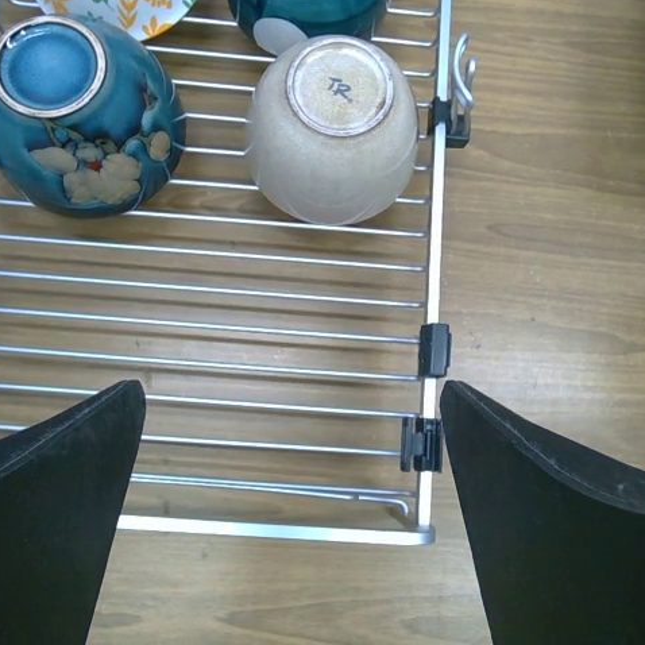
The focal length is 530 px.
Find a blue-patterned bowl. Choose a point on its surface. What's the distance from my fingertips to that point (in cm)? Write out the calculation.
Where the fingertips would meet: pixel (291, 394), depth ≈ 14.9 cm
Blue-patterned bowl: pixel (81, 118), depth ≈ 28.2 cm
Forward = object depth - fingertip depth = 28.2 - 14.9 = 13.3 cm
Right of the fingertips ≈ -11.9 cm
Down from the fingertips ≈ -13.1 cm
Straight-line distance = √(forward² + right² + down²) = √(13.3² + (-11.9)² + (-13.1)²) = 22.1 cm
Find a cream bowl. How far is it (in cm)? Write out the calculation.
Pixel: (332, 118)
Edges: (327, 224), (337, 37)
Size in the image = √((337 - 327)² + (224 - 37)²) = 187 px
Physical size ≈ 10.7 cm
Depth = focal length · physical size / size in the image = 530 · 10.7 / 187 = 30.3 cm
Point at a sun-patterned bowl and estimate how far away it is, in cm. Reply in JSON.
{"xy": [146, 18], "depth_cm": 35.1}
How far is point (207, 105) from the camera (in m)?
0.401
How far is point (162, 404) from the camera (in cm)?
36.7
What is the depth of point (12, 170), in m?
0.304
